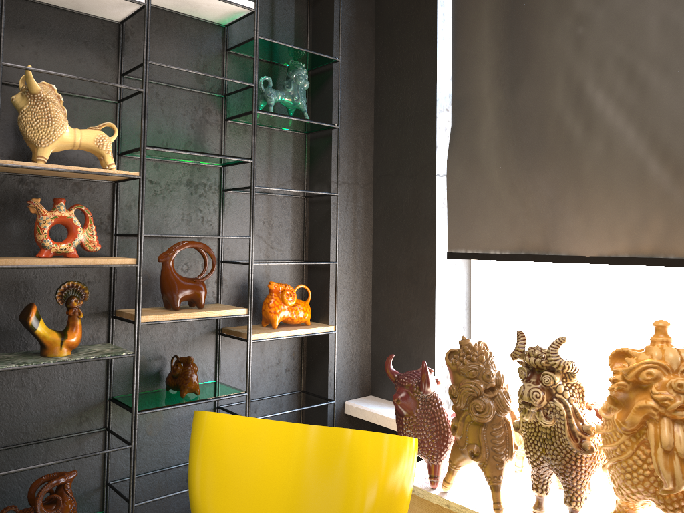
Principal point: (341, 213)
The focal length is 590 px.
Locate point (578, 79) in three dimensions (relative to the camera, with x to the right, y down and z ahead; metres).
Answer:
(0.93, -0.53, 2.33)

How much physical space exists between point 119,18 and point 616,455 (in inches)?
92.7

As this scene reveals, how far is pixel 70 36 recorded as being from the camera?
2363mm

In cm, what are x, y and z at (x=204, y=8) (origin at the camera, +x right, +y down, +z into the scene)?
(-61, -91, 262)

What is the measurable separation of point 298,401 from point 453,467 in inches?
49.0

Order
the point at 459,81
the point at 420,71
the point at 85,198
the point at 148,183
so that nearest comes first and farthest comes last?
the point at 85,198 → the point at 148,183 → the point at 459,81 → the point at 420,71

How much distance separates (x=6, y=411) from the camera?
2175 millimetres

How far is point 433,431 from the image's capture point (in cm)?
202

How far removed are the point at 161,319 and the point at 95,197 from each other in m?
0.58

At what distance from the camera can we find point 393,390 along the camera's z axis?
302 cm

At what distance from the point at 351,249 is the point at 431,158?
2.05ft

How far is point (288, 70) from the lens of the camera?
2.92 metres

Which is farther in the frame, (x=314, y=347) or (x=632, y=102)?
(x=314, y=347)

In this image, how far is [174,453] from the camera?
2.60m

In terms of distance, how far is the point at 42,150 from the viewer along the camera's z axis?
2.07 metres

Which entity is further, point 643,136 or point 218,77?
point 218,77

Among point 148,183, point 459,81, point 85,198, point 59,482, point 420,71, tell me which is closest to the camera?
point 59,482

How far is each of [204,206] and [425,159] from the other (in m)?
1.09

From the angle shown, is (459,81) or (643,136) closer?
(643,136)

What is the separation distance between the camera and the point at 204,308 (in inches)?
99.3

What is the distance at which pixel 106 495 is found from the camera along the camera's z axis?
94.3 inches

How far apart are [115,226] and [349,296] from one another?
1.21 metres

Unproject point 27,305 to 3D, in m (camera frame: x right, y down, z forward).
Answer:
(-1.12, 0.33, 2.11)
